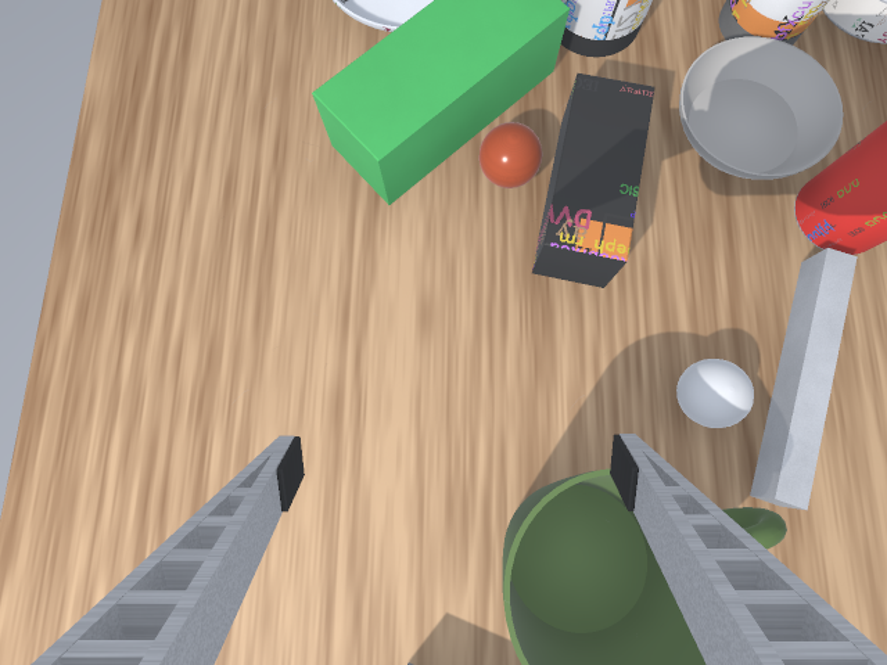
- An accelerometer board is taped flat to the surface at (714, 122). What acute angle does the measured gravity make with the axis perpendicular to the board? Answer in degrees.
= 0
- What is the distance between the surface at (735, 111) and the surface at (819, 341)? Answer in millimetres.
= 154
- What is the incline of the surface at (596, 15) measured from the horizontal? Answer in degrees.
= 90
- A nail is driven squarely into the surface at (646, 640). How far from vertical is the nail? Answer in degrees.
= 84
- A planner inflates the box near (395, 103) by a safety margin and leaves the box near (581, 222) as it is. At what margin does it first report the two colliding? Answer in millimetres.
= 30
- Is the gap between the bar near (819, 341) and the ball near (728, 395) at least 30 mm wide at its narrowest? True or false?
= false
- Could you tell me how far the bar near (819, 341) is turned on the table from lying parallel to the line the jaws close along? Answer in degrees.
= 70
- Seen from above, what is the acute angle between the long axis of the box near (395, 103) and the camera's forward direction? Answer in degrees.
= 52
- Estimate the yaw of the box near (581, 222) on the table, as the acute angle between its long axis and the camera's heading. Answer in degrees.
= 17
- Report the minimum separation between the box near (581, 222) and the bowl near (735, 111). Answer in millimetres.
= 22
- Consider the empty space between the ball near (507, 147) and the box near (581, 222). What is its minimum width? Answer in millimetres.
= 8
